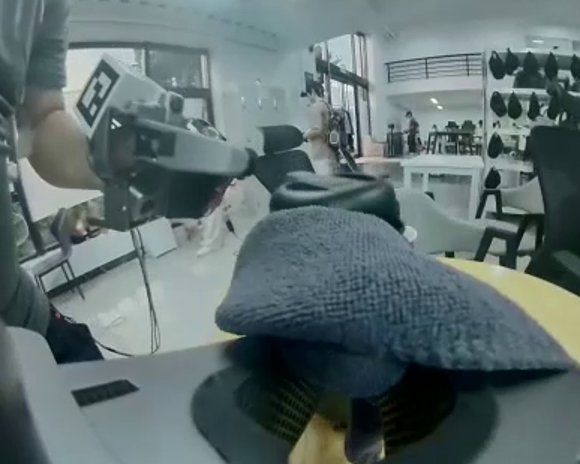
For this image, determine the depth of the spot at column 276, row 102. Give it in m. Digits only. Answer: 3.24
What's the distance to the spot at column 258, row 77 from the camera position, in m? Digits only. Answer: 3.41
quick check: the spot at column 212, row 89 or the spot at column 520, row 101 closer to cam? Answer: spot at column 520, row 101
Estimate depth: the spot at column 516, row 63. Give it in m. Digits only. Answer: 1.12
Depth of the spot at column 198, row 265 from the viewer, in m? Digits only. Answer: 2.30
How much distance lies between the spot at column 276, row 102 and the spot at column 212, row 89, point to point, in m? Digits only. Answer: 1.01
